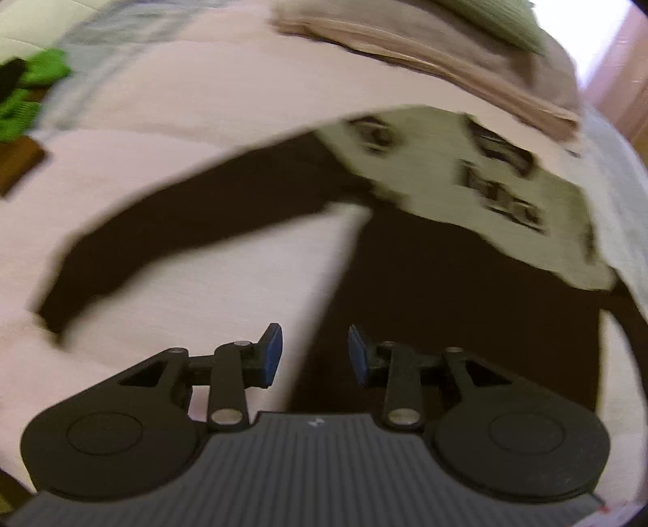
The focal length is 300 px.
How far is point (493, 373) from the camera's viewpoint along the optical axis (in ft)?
0.261

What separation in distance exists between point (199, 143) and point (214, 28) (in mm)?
380

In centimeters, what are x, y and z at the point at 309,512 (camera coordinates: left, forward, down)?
(0.2, 3.8, 4.0)

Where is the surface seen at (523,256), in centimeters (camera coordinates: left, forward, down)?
(-24.0, 30.1, -1.5)

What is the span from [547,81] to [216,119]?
2.125 feet

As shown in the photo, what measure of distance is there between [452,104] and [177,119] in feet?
1.435

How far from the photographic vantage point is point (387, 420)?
6.2 cm

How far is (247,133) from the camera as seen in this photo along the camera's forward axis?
1.046 feet

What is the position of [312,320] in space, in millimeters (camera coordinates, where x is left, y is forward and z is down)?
(7, 236, 41)

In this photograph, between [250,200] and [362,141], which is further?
[362,141]

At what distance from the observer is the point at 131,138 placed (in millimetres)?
293

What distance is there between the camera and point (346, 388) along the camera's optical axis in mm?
215

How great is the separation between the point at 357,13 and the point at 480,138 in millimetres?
315

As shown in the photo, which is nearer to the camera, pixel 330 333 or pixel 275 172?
pixel 330 333

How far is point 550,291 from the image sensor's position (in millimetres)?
287

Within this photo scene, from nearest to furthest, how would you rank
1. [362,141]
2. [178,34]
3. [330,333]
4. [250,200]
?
[330,333] → [250,200] → [362,141] → [178,34]

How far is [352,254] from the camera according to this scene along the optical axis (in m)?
0.268

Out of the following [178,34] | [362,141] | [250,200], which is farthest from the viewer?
[178,34]

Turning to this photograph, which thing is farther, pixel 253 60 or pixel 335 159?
pixel 253 60

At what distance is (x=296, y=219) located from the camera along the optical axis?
0.276 metres

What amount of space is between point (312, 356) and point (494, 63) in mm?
604

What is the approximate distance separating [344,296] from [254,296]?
0.239 feet

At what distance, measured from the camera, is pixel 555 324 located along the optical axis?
0.883 ft
